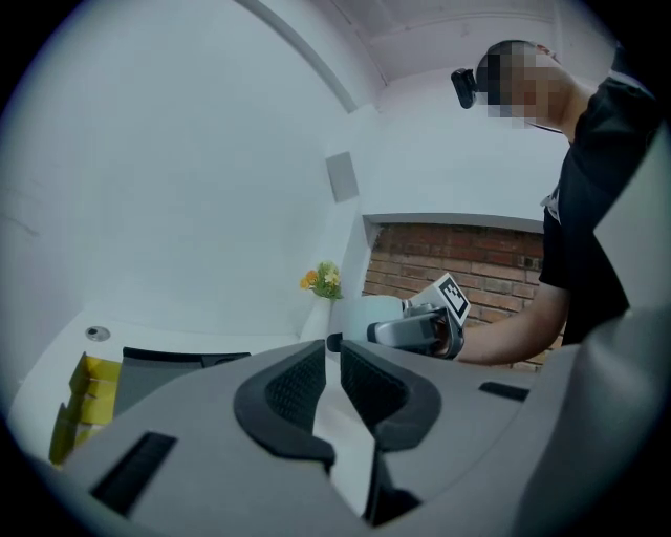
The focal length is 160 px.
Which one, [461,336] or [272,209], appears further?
[272,209]

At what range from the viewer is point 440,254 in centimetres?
61.0

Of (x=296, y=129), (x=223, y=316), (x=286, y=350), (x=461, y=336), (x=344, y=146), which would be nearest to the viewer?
(x=286, y=350)

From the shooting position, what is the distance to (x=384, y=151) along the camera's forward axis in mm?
750

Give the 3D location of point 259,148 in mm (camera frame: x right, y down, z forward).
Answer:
(-274, -427, 455)

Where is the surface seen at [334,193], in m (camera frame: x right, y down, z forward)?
(-0.006, -0.370, 0.746)

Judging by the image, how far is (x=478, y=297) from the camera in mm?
482

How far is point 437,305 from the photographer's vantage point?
0.18 m

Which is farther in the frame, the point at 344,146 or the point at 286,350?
the point at 344,146

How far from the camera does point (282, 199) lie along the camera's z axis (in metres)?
0.56

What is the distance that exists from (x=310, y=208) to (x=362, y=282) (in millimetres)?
428

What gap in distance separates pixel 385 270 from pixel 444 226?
13.48 inches

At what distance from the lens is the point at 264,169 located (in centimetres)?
48.9

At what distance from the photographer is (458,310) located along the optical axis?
0.18m

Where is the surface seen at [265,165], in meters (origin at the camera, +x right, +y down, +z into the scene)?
(-0.256, -0.372, 0.488)

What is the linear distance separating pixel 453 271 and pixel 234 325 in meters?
0.86

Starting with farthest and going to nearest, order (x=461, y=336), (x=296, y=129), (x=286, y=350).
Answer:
(x=296, y=129) > (x=461, y=336) > (x=286, y=350)

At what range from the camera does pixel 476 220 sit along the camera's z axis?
0.48 meters

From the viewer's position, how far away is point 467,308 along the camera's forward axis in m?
0.19

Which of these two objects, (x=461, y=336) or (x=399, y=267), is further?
(x=399, y=267)

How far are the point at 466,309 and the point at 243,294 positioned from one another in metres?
0.59

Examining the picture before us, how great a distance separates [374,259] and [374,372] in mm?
740

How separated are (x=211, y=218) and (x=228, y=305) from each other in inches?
11.19
